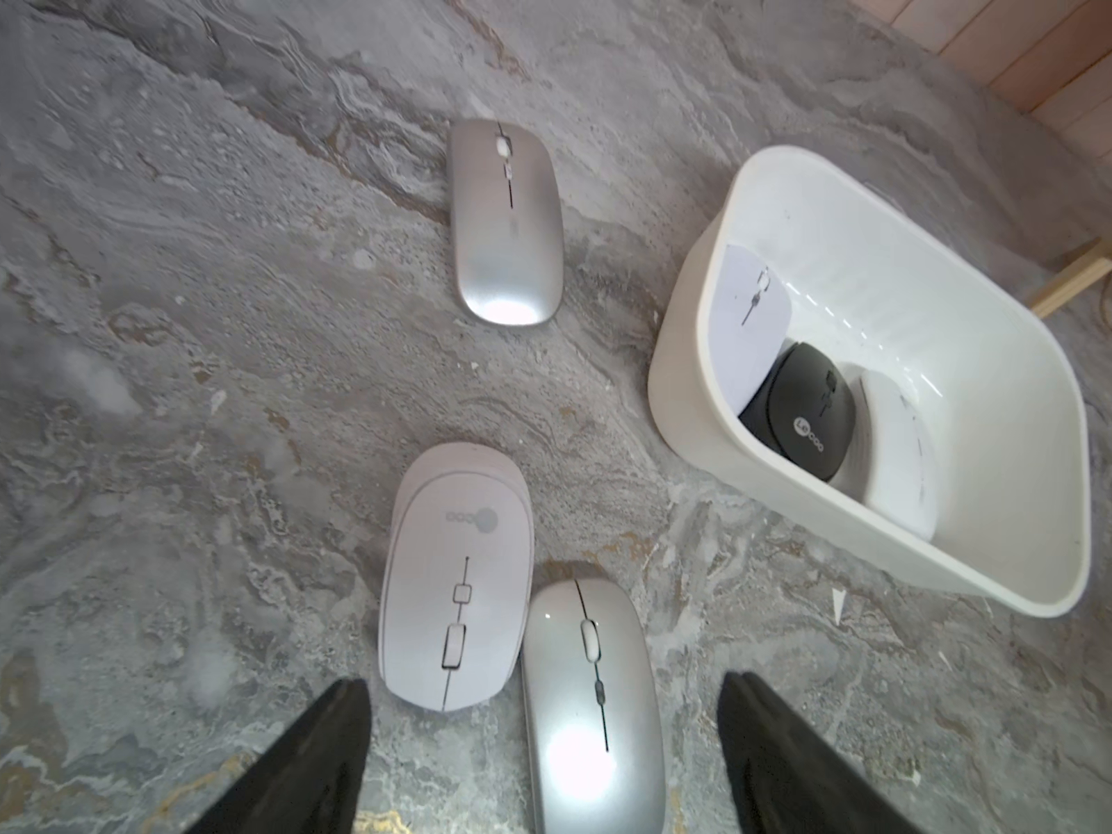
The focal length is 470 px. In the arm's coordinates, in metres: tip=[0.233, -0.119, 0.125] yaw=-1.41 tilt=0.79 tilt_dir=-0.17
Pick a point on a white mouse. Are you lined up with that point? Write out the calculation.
White mouse: at (456, 577)
Going straight down, the gripper lands at: (472, 633)
Offset right in the picture ~ -0.007 m
Offset up in the picture ~ 0.019 m
Picture right, in the arm's axes = (cos(yaw), sin(yaw)) = (cos(-1.41), sin(-1.41)) = (0.160, -0.987)
Picture up, in the arm's axes = (-sin(yaw), cos(yaw)) = (0.987, 0.160)
Move = offset right * picture right + offset up * picture up = -0.007 * (0.160, -0.987) + 0.019 * (0.987, 0.160) = (0.018, 0.010) m
Goal = tip + move = (0.233, -0.119) + (0.018, 0.010) = (0.251, -0.109) m
Length of the move = sqrt(0.018**2 + 0.010**2) = 0.021 m
Lined up (within 0.02 m)? 0.021 >= 0.02, so no
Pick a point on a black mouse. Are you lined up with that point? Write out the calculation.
Black mouse: at (802, 412)
Going straight down, the gripper lands at: (472, 633)
Offset right in the picture ~ 0.166 m
Offset up in the picture ~ 0.093 m
Picture right, in the arm's axes = (cos(yaw), sin(yaw)) = (cos(-1.41), sin(-1.41)) = (0.160, -0.987)
Picture up, in the arm's axes = (-sin(yaw), cos(yaw)) = (0.987, 0.160)
Move = offset right * picture right + offset up * picture up = 0.166 * (0.160, -0.987) + 0.093 * (0.987, 0.160) = (0.118, -0.149) m
Goal = tip + move = (0.233, -0.119) + (0.118, -0.149) = (0.351, -0.268) m
Length of the move = sqrt(0.118**2 + (-0.149)**2) = 0.190 m
Lined up (within 0.02 m)? 0.190 >= 0.02, so no
